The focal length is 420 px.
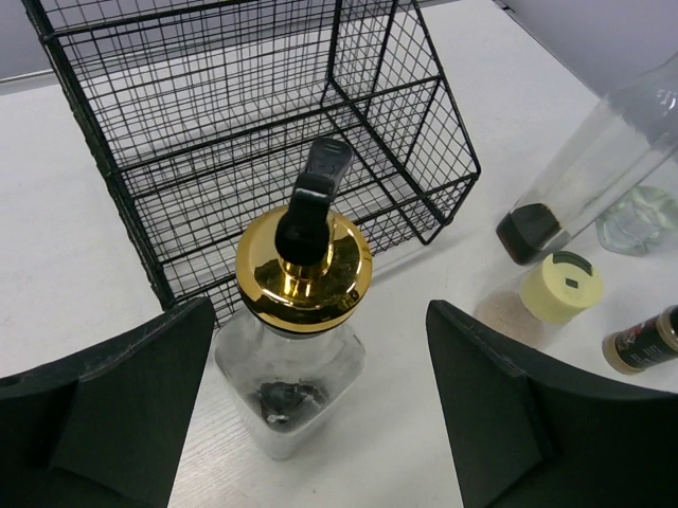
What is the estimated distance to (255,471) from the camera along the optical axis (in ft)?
1.007

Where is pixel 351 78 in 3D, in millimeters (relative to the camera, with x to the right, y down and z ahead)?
(21, -234, 531)

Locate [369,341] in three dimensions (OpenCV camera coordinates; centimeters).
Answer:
(3.0, 7.2, 36.7)

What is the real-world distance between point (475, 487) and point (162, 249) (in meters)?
0.350

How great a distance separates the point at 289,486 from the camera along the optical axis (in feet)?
1.000

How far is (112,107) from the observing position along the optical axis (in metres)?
0.458

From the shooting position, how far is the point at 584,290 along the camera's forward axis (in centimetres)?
29.5

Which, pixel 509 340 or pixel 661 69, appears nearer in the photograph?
pixel 509 340

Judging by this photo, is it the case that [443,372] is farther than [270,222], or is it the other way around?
[443,372]

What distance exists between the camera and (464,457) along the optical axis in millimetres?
108

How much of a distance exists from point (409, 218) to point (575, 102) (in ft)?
1.130

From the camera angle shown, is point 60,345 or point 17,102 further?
point 17,102

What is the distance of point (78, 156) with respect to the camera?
424 mm

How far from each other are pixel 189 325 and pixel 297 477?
0.756 feet

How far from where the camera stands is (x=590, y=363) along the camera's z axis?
383 millimetres

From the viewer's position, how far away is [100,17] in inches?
18.55

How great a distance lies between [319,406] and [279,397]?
0.018 metres

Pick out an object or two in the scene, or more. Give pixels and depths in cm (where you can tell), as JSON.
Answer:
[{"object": "clear glass bottle", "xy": [288, 373]}, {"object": "gold spout", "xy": [304, 265], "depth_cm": 7.7}, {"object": "black wire rack", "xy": [265, 127]}]
